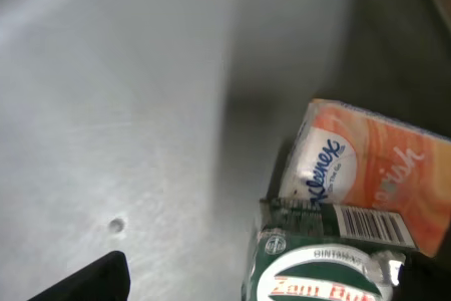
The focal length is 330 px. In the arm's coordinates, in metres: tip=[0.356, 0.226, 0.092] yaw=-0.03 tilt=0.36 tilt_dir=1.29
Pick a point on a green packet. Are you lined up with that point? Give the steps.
Green packet: pixel (327, 250)
Spot straight below the gripper: (251, 233)
Error right in the picture ≈ 0.029 m
Error up in the picture ≈ -0.005 m
Picture right, in the arm's axes = (cos(yaw), sin(yaw)) = (cos(-0.03), sin(-0.03)) = (1.000, -0.030)
Picture up, in the arm's axes = (-sin(yaw), cos(yaw)) = (0.030, 1.000)
Move = error right · picture right + error up · picture up = 0.029 · (1.000, -0.030) + (-0.005) · (0.030, 1.000) = (0.029, -0.006) m
New position = tip + move = (0.356, 0.226) + (0.029, -0.006) = (0.385, 0.220) m
Distance to move = √(0.029² + (-0.006)²) = 0.030 m
Lined up (within 0.02 m)? 0.030 ≥ 0.02, so no
